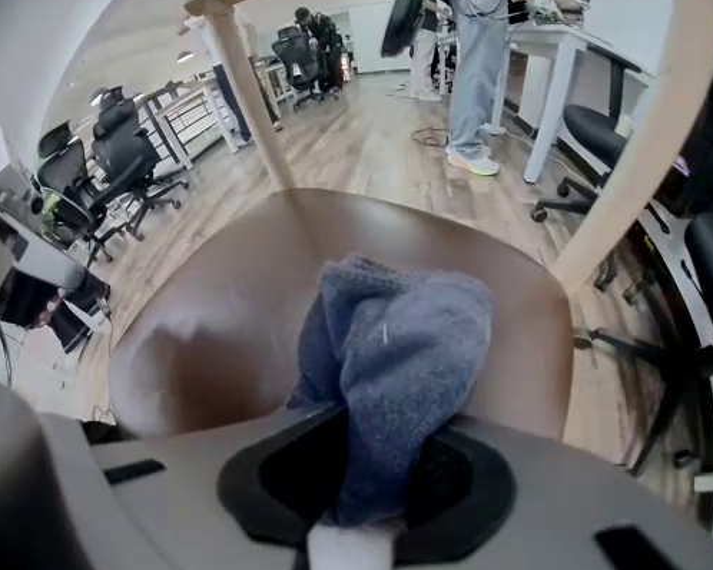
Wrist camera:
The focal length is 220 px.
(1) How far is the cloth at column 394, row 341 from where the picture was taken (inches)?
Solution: That's 3.4 in.
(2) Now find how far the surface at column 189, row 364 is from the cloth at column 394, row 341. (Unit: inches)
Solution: About 7.0 in, straight-line.
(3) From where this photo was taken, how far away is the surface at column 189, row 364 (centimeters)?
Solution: The surface at column 189, row 364 sits about 15.4 cm away.
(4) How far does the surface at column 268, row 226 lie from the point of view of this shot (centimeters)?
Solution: 23.3 cm.
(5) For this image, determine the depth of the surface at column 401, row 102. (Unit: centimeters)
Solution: 206.9 cm.
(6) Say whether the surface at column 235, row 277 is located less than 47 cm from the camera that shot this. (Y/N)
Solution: Y
